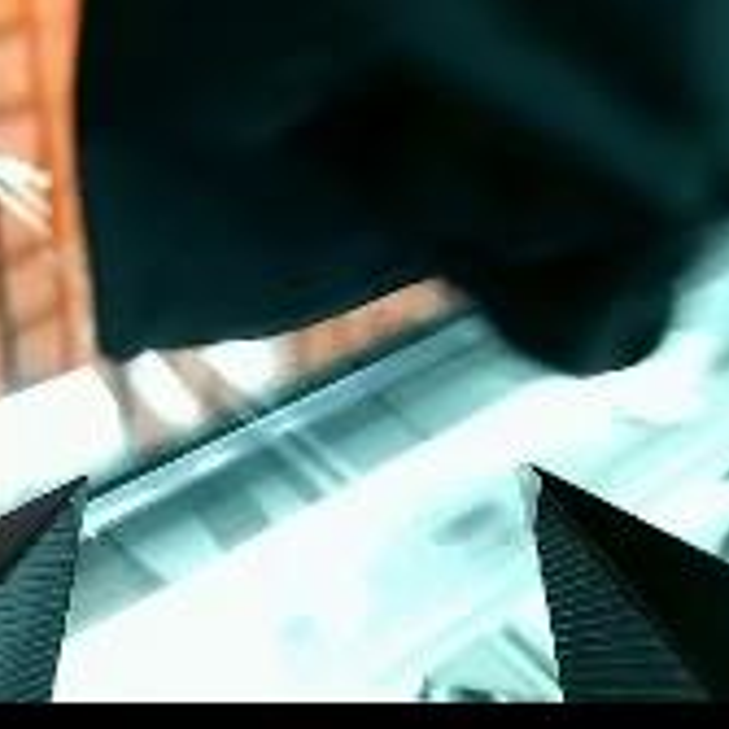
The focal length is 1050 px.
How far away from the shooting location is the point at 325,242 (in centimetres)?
30.2

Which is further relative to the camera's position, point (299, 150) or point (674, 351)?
point (674, 351)

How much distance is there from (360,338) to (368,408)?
2.4 cm

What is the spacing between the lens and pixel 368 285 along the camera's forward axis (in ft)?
1.057

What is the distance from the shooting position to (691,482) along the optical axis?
0.504 metres

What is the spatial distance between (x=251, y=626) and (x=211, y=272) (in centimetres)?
12.8

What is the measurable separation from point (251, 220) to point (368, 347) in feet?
0.235

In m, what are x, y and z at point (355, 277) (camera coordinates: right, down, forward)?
(-0.003, -0.026, 0.317)

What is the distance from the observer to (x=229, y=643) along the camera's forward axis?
34.2 cm

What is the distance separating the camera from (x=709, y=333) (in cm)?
45.9

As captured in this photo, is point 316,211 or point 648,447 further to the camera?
point 648,447

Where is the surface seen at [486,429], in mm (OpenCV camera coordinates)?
(44, 24, 381)

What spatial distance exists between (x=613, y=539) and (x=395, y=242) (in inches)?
8.73

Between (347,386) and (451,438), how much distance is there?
57mm

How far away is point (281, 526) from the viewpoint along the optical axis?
332mm

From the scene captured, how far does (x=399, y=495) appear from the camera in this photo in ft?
1.196

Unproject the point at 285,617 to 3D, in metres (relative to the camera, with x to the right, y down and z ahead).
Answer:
(-0.027, 0.086, 0.355)

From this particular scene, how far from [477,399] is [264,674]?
0.397 feet

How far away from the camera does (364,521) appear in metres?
0.359

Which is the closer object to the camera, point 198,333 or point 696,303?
point 198,333

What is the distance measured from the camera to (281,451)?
1.058 feet
